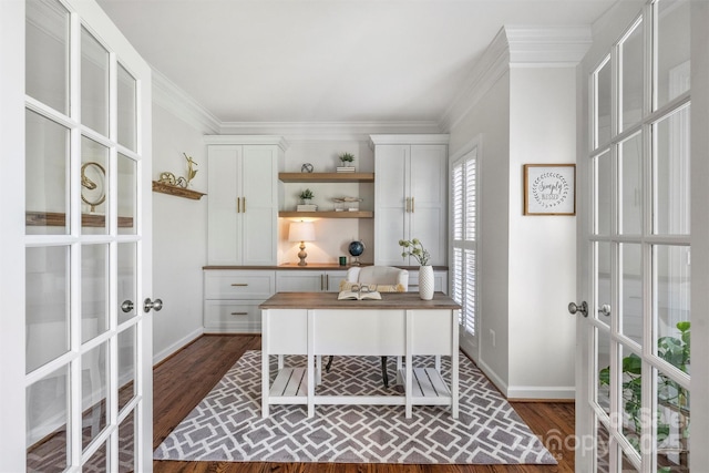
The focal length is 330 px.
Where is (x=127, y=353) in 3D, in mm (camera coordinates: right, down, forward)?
(-884, 458, 1278)

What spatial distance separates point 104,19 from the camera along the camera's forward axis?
1.11 meters

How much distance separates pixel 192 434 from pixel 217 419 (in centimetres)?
18

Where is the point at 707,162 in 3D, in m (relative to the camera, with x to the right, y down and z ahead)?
(0.70, -0.15, 0.65)

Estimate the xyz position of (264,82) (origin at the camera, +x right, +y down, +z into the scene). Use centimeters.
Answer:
(-87, -148, 315)

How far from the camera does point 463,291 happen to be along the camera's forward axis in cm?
342

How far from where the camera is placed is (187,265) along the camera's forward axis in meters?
3.64

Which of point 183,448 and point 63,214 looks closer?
point 63,214

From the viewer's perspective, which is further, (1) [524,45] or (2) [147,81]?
(1) [524,45]

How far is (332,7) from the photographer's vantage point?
2.09 metres

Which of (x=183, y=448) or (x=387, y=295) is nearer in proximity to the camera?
(x=183, y=448)

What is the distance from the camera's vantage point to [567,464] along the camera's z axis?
1.74m

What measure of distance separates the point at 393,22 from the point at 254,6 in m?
0.92

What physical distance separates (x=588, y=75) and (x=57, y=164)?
5.86 ft

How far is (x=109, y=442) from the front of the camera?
45.1 inches

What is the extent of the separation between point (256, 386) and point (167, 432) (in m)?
0.69

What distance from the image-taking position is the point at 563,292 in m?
2.40

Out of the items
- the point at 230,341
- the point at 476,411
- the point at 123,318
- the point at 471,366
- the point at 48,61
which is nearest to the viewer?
the point at 48,61

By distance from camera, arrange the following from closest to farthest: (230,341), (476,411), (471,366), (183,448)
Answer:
(183,448) < (476,411) < (471,366) < (230,341)

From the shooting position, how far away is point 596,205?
47.4 inches

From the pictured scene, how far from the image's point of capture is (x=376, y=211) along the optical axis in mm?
4078

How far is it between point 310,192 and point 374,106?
4.49ft

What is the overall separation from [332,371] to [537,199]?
2175 mm
